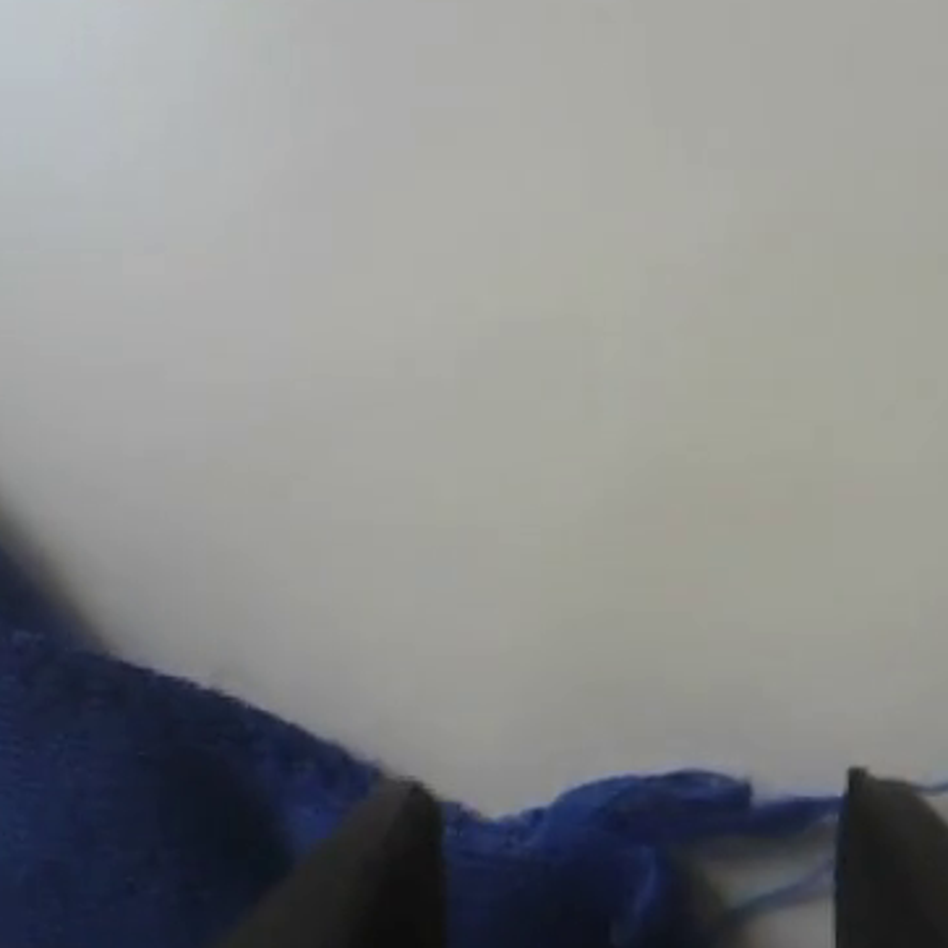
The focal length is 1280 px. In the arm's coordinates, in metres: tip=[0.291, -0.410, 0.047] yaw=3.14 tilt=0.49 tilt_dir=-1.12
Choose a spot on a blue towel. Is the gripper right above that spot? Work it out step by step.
Blue towel: pixel (24, 873)
Going straight down, the gripper lands at: (665, 849)
Offset right in the image: about -0.068 m
Offset up in the image: about -0.003 m
Image right, in the arm's axes = (cos(yaw), sin(yaw)) = (cos(3.14), sin(3.14)) = (-1.000, 0.002)
Image up, in the arm's axes = (-sin(yaw), cos(yaw)) = (-0.002, -1.000)
Move = offset right * image right + offset up * image up = -0.068 * (-1.000, 0.002) + (-0.003) * (-0.002, -1.000) = (0.068, 0.003) m
Goal = tip + move = (0.291, -0.410) + (0.068, 0.003) = (0.359, -0.407) m
Distance to move = sqrt(0.068^2 + 0.003^2) = 0.068 m
Lined up (within 0.02 m)? 0.068 >= 0.02, so no
